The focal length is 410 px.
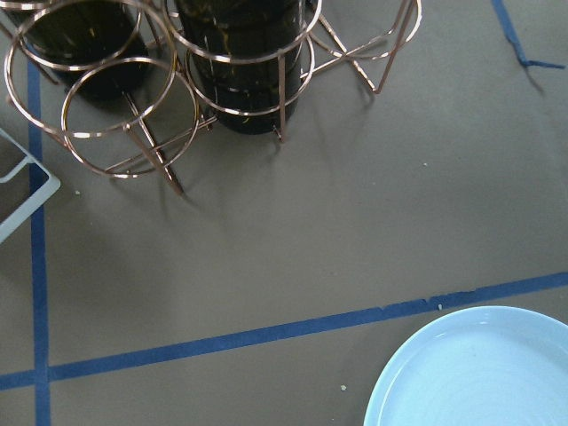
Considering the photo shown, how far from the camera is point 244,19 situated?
0.205 meters

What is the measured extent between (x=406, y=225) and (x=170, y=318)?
0.595ft

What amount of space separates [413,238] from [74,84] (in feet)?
0.872

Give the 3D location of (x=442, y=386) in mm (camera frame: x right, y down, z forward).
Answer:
(105, 114, 275)

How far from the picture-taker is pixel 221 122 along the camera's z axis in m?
0.316

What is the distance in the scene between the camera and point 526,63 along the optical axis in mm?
344

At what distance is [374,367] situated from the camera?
0.919ft

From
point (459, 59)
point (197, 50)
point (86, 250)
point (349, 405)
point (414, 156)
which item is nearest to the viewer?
point (197, 50)

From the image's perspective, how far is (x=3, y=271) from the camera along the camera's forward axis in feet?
0.959

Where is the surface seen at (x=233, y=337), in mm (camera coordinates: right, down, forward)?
(-35, 84, 283)

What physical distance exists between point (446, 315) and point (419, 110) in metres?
0.162

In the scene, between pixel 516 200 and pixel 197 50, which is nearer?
pixel 197 50

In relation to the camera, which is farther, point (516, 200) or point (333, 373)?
point (516, 200)

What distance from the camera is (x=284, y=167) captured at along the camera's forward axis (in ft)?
1.039

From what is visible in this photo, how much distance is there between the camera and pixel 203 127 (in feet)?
1.063

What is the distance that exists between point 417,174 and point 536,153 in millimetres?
97

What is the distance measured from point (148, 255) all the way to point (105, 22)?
15.5cm

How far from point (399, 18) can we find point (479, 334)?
0.857 ft

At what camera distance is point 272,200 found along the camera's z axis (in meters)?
0.310

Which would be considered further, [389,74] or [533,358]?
[389,74]

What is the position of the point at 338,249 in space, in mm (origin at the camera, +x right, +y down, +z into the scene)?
(39, 25, 301)

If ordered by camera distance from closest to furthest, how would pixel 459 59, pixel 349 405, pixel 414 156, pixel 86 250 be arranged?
pixel 349 405 < pixel 86 250 < pixel 414 156 < pixel 459 59

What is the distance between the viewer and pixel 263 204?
0.309 metres
